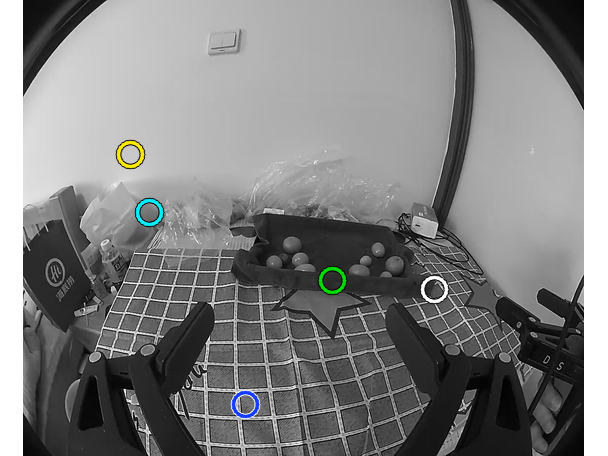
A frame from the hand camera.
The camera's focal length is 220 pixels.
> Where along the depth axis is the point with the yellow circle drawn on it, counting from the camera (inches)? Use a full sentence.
The point with the yellow circle drawn on it lies at roughly 19.3 inches from the camera.
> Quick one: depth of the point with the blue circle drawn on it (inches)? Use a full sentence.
Measured from the camera, the point with the blue circle drawn on it is 8.1 inches away.
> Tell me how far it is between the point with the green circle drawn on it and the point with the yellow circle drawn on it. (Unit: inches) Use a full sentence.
From the point with the green circle drawn on it to the point with the yellow circle drawn on it it is 27.8 inches.
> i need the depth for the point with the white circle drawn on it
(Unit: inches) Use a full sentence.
The z-distance from the camera to the point with the white circle drawn on it is 15.6 inches.
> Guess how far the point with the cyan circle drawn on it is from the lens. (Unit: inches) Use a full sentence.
The point with the cyan circle drawn on it appears at a camera distance of 23.7 inches.
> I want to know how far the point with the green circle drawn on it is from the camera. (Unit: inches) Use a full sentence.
Along the camera's viewing axis, the point with the green circle drawn on it is 14.9 inches out.
